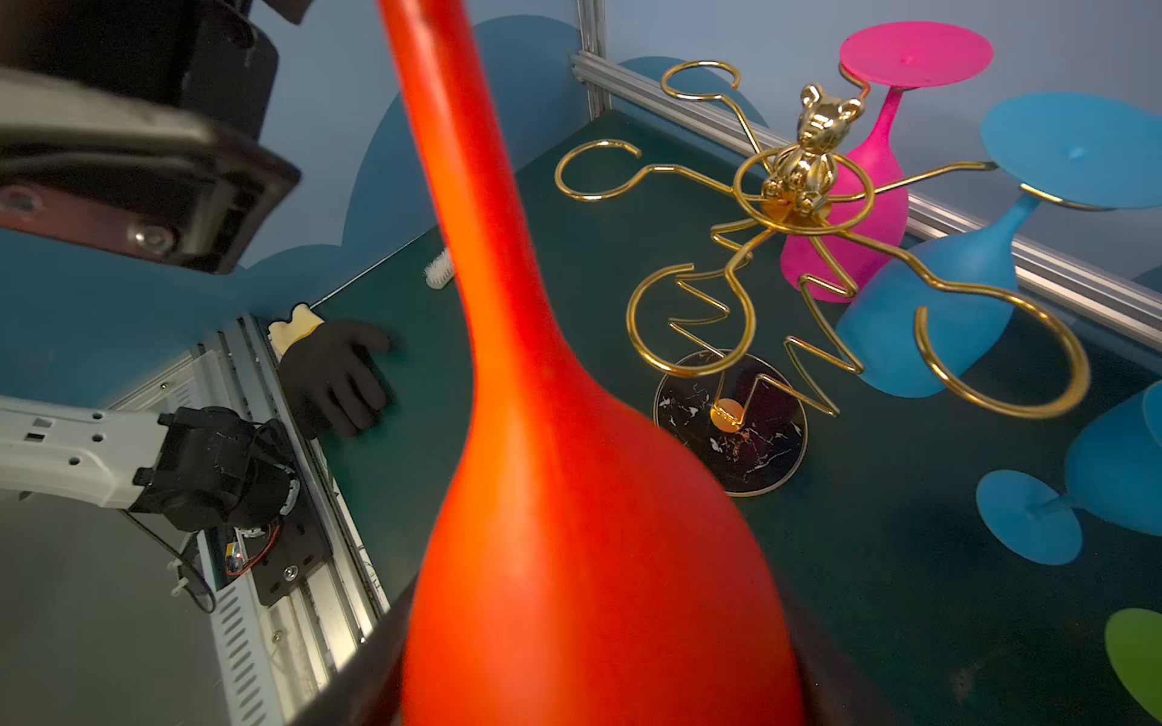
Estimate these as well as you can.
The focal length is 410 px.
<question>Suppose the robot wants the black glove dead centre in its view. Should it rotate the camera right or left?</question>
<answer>Left.</answer>
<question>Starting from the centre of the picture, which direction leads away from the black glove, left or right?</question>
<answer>Right.</answer>
